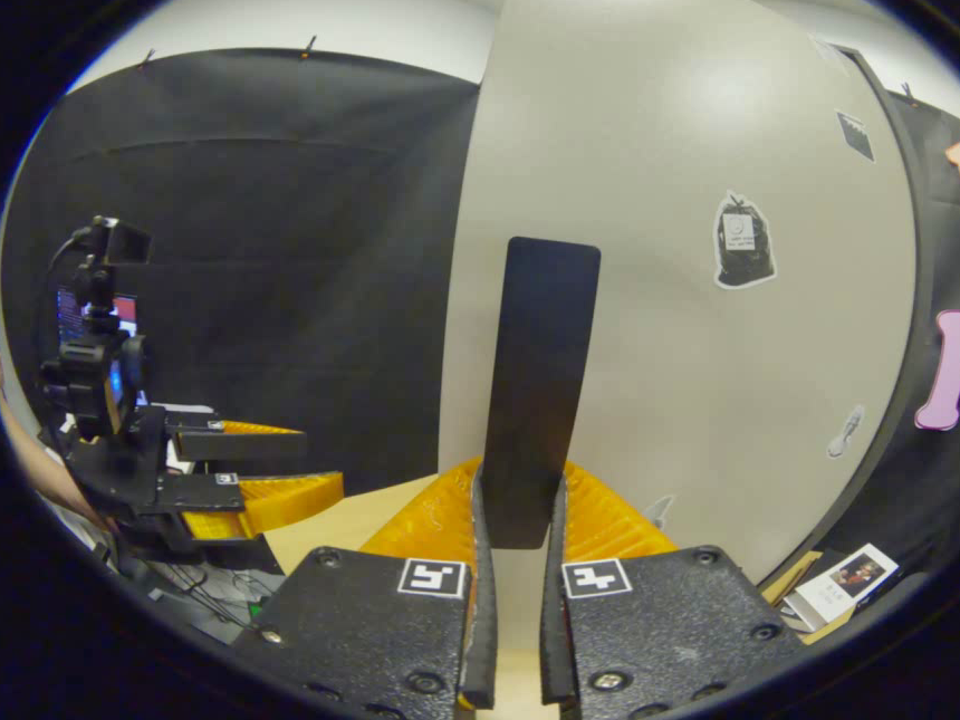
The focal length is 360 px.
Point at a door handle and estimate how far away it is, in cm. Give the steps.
Pixel: (538, 386)
Edges: (491, 390), (578, 401)
Span in pixels = sqrt((578 - 491)**2 + (401 - 390)**2) = 88 px
True span ~ 2.9 cm
Distance from the camera = focal length * true span / span in pixels = 360 * 2.9 / 88 = 11.9 cm
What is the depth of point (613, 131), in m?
0.145
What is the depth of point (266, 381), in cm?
47.3
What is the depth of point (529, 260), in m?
0.110
